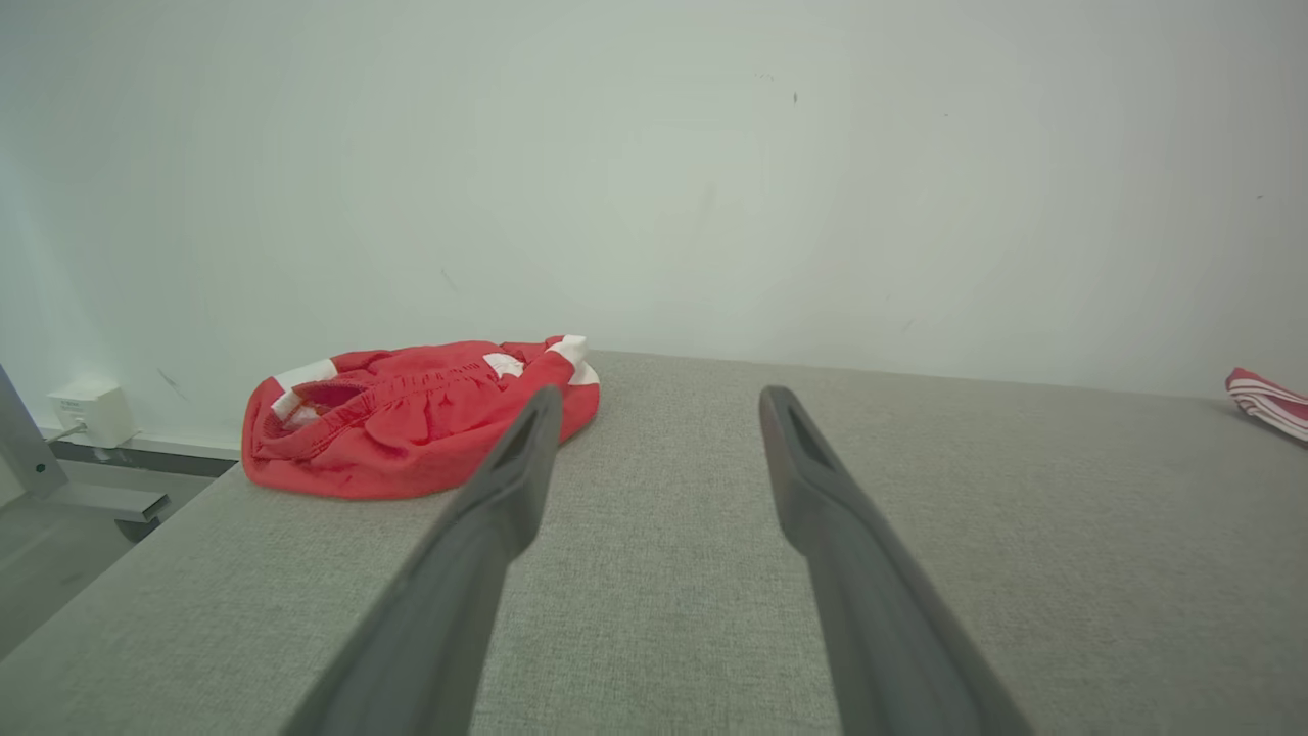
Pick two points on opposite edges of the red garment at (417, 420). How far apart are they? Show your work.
True size ≈ 24.9 cm
Opposite edges: (243, 438), (598, 403)
Size in pixels = √((598 − 243)² + (438 − 403)²) = 357 px
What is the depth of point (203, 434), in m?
0.772
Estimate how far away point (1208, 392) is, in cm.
63.1
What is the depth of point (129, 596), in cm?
23.6
